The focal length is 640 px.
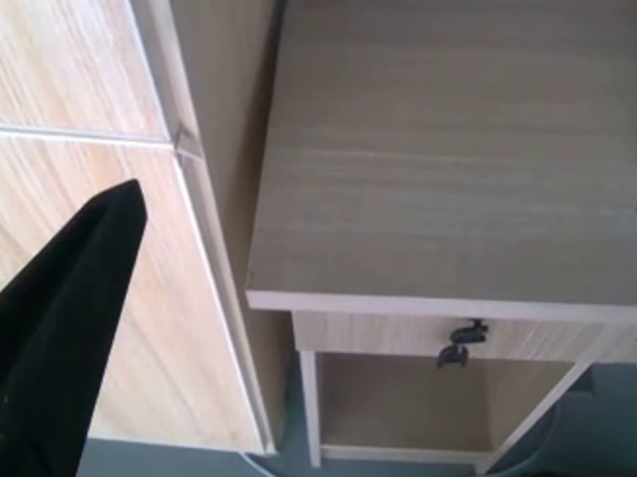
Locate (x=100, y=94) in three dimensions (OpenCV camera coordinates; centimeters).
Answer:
(-12.0, -7.8, 35.0)

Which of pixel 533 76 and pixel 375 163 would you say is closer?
pixel 375 163

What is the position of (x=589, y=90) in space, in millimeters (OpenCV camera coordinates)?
(232, -128, 554)

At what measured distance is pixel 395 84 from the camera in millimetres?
555

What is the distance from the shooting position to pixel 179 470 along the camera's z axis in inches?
41.21

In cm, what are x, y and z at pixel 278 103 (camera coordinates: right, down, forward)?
(-3.6, -11.3, 54.3)

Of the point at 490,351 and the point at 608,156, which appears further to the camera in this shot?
the point at 490,351

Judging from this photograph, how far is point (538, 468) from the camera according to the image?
1049mm

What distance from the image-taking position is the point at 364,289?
45.0cm

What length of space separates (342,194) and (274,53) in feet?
0.62

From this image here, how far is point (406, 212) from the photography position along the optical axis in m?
0.48

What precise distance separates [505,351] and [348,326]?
0.476 ft

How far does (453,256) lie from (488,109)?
0.496ft

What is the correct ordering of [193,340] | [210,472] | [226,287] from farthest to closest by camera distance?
1. [210,472]
2. [193,340]
3. [226,287]

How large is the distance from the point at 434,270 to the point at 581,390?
79.4cm

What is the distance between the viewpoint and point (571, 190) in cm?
49.6

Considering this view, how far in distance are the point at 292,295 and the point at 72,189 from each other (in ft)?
0.54

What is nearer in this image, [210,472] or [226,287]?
[226,287]

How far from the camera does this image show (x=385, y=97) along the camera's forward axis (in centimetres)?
54.8

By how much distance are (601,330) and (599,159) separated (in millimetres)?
136

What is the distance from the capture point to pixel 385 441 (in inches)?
38.00

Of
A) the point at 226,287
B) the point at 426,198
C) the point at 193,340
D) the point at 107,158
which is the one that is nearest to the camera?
the point at 107,158

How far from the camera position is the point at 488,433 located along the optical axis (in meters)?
0.97
